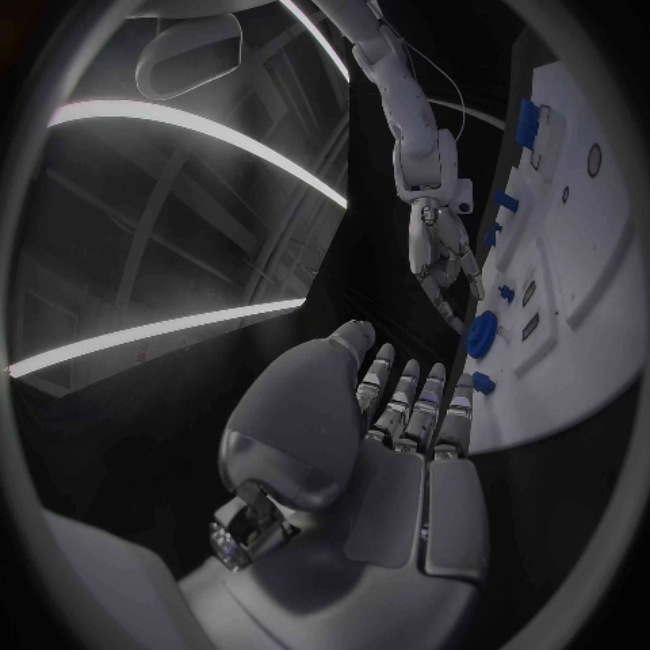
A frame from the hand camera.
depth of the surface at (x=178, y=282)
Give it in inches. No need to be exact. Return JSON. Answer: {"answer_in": 66}
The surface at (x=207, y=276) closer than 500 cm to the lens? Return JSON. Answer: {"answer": true}
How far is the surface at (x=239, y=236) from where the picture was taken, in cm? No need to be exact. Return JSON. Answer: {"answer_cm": 207}
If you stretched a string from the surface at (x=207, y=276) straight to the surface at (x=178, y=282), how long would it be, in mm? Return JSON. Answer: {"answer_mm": 374}
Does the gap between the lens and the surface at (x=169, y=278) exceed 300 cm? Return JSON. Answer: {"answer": false}
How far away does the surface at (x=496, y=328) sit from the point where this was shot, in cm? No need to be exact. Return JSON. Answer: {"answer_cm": 16}
